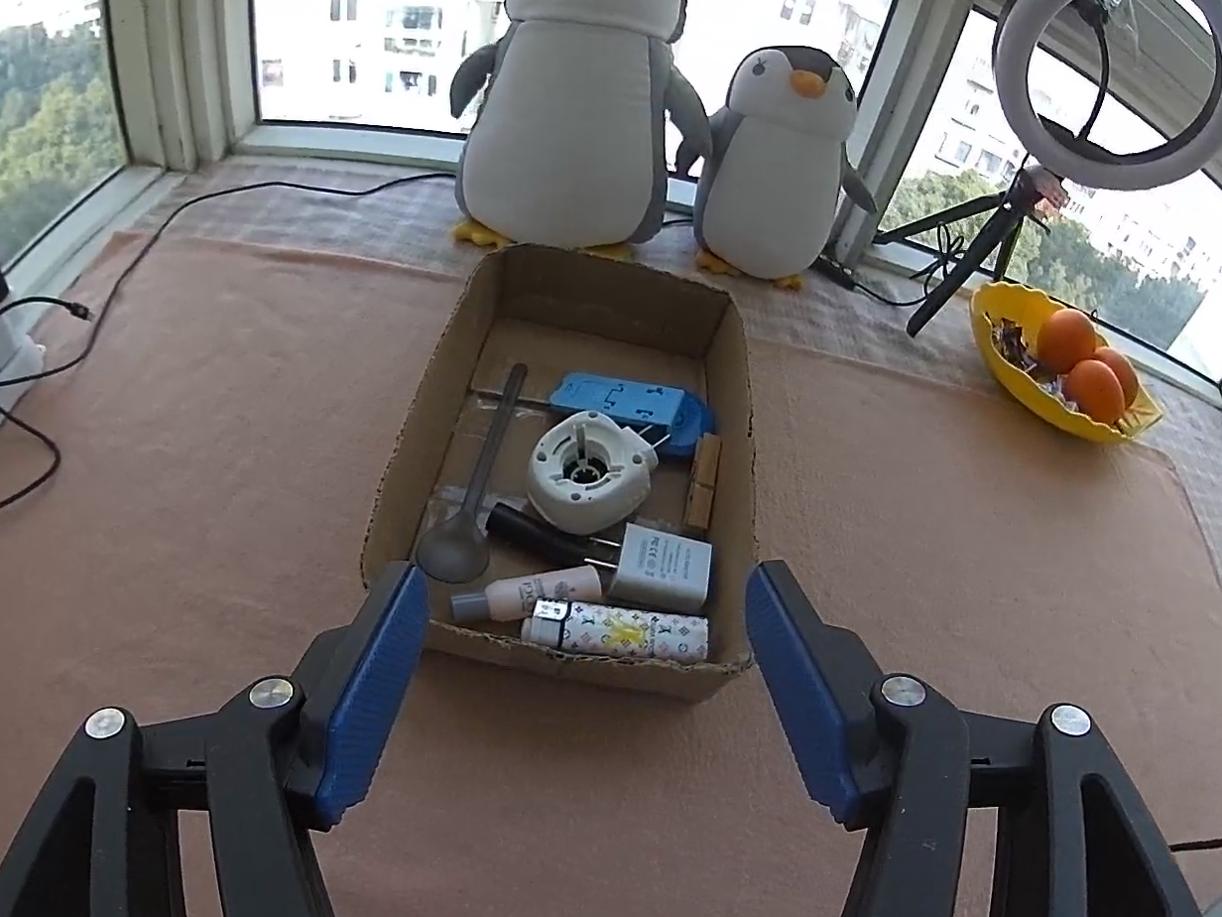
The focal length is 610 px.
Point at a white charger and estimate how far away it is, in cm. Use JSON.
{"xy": [664, 568], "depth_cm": 28.9}
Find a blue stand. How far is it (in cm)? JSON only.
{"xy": [624, 402], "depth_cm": 36.2}
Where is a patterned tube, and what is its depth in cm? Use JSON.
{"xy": [619, 630], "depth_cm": 25.9}
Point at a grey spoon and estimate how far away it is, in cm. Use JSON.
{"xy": [472, 491], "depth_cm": 32.1}
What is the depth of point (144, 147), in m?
0.479
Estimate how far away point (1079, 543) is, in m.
0.382
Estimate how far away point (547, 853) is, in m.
0.215
